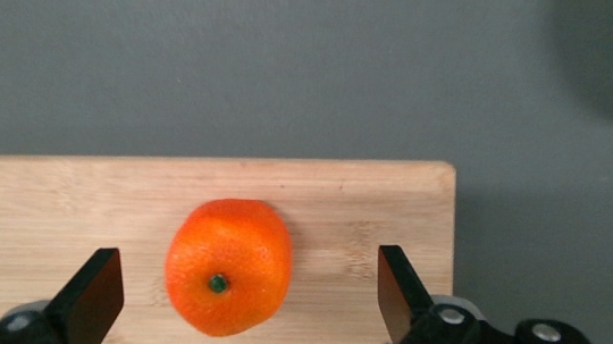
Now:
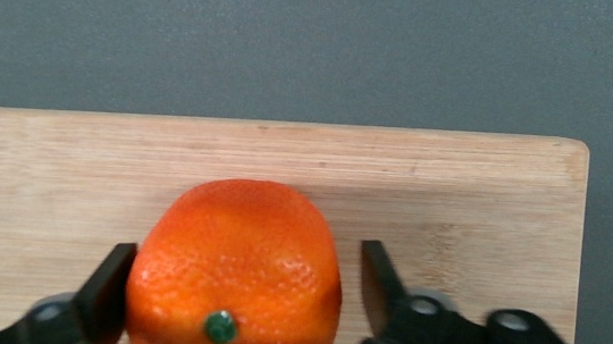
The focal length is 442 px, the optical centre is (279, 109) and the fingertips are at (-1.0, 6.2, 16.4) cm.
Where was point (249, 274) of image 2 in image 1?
[232, 254]
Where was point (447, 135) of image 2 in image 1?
[362, 164]
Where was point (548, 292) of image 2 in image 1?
[432, 262]
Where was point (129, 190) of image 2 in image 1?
[160, 207]
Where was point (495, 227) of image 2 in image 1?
[395, 222]
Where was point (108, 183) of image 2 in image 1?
[147, 203]
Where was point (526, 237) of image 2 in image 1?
[416, 228]
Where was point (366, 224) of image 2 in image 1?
[312, 223]
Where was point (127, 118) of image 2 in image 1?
[157, 161]
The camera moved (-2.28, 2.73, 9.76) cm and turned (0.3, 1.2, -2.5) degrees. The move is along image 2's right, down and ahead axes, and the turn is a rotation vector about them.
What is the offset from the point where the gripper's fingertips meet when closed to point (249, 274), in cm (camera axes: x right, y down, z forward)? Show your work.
Match in image 1: (232, 254)
Lens distortion: small
Corrected for the turn = (232, 254) rotated by (-0.3, -1.2, 2.5) degrees = (216, 255)
Disparity in x = 216 − 249 = -33 px
Pixels from centre = 216 − 279 = -63 px
Depth = (focal length × move right − pixels from centre × move ahead) ÷ disparity = (442 × (-2.28) − (-63) × 9.76) ÷ (-33) = (-1007.76 − (-614.88)) ÷ (-33) = -392.88 ÷ (-33) = 11.9 cm
Right of the camera = (x − centre x) × depth ÷ focal length = (249 − 279) × 11.9 ÷ 442 = -0.8 cm
Down from the camera = (y − centre y) × depth ÷ focal length = (274 − 109) × 11.9 ÷ 442 = 4.4 cm
Offset = (right, down, depth) − fingertips = (-0.8, 4.4, 11.9) − (-1.0, 6.2, 16.4) = (0.2, -1.8, -4.5) cm
Would closing now pinch that exact spot? no
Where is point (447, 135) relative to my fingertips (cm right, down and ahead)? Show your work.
Match in image 1: (362, 164)
Lens distortion: small
Corrected for the turn = (362, 164) rotated by (-0.3, -1.2, 2.5) degrees = (350, 170)
Disparity in x = 350 − 447 = -97 px
Pixels from centre = 350 − 279 = 71 px
Depth = (focal length × move right − pixels from centre × move ahead) ÷ disparity = (442 × (-2.28) − 71 × 9.76) ÷ (-97) = (-1007.76 − 692.96) ÷ (-97) = -1700.72 ÷ (-97) = 17.5 cm
Right of the camera = (x − centre x) × depth ÷ focal length = (447 − 279) × 17.5 ÷ 442 = 6.7 cm
Down from the camera = (y − centre y) × depth ÷ focal length = (135 − 109) × 17.5 ÷ 442 = 1.0 cm
Offset = (right, down, depth) − fingertips = (6.7, 1.0, 17.5) − (-1.0, 6.2, 16.4) = (7.7, -5.2, 1.1) cm
Would closing now pinch that exact spot? no
